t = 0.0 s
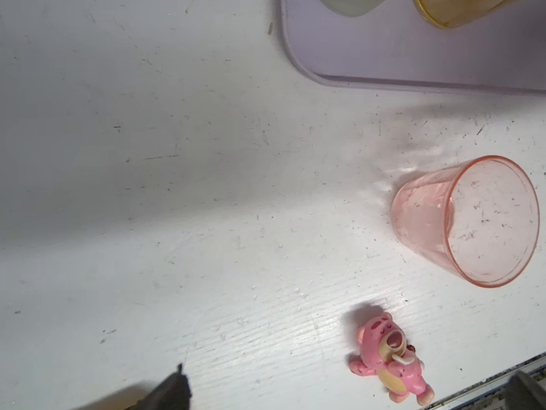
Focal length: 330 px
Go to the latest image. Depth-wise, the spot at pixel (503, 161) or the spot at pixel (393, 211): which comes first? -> The spot at pixel (503, 161)
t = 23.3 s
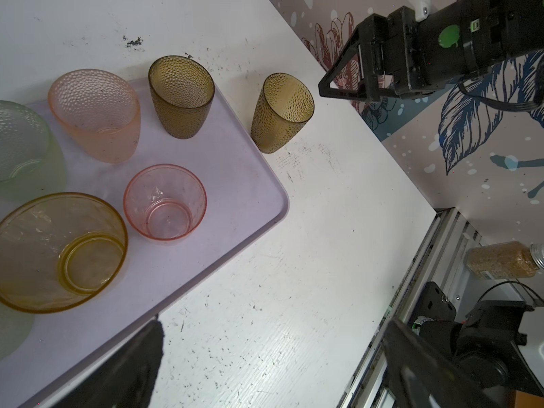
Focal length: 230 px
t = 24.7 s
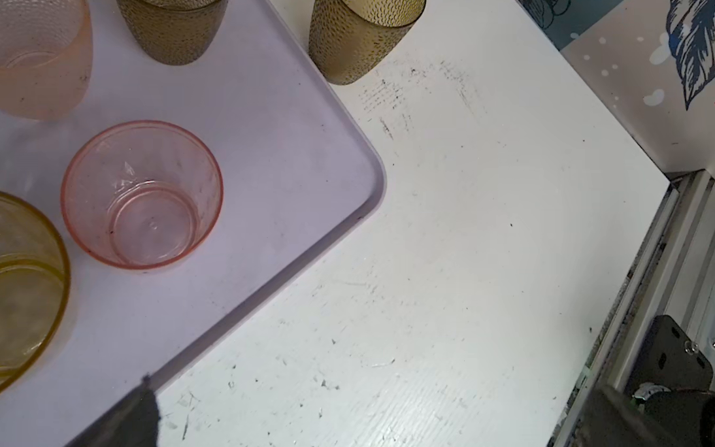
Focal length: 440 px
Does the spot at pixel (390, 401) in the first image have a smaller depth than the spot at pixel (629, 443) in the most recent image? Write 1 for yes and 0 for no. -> 0
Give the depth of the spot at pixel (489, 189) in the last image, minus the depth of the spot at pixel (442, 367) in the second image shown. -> 13 inches
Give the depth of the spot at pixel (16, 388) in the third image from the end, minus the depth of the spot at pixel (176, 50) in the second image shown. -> -6 inches
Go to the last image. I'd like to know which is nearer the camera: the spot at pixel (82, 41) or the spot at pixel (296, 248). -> The spot at pixel (82, 41)
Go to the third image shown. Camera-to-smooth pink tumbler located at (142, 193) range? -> 12 inches
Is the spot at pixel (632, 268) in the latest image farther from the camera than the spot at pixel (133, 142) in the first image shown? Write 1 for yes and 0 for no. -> 1
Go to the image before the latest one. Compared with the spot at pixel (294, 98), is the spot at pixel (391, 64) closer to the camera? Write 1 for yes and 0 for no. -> 1
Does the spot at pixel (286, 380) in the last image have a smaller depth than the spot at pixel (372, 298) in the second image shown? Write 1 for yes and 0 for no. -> 1
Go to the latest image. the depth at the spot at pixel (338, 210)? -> 14 inches
